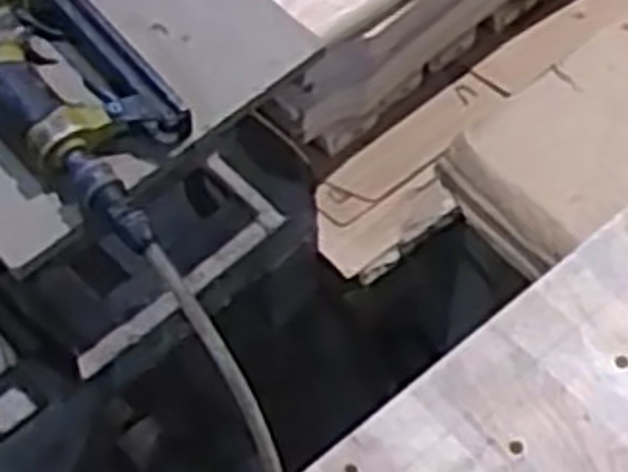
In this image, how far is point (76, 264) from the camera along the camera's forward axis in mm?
852

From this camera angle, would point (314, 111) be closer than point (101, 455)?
Yes

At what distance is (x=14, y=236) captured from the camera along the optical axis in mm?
719

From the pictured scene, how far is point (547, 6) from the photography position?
113.5 cm

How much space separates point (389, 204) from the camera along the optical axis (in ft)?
3.291

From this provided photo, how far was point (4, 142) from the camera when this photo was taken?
29.31 inches

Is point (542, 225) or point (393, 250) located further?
point (393, 250)

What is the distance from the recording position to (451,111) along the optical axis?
3.474 feet

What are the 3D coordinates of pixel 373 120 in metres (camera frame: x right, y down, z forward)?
(0.056, -0.106, 1.038)

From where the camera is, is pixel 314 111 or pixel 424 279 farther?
pixel 424 279

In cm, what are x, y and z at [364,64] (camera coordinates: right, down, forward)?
(4.3, -14.5, 95.1)

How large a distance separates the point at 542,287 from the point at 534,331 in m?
0.041

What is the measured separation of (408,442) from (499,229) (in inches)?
8.74

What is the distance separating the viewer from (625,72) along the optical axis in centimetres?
96.8

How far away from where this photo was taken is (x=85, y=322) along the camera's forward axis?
831 millimetres

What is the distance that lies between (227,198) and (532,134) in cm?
25.8

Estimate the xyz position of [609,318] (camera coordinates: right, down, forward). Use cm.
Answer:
(21.6, 6.0, 81.2)

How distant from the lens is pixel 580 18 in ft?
3.631

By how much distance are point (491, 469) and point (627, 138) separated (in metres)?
0.326

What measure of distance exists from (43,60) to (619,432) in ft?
1.560

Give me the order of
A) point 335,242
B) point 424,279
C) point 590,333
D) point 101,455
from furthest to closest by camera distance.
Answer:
1. point 101,455
2. point 424,279
3. point 335,242
4. point 590,333

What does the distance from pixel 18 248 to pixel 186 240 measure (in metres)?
0.207

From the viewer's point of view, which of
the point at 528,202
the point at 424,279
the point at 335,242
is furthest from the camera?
the point at 424,279
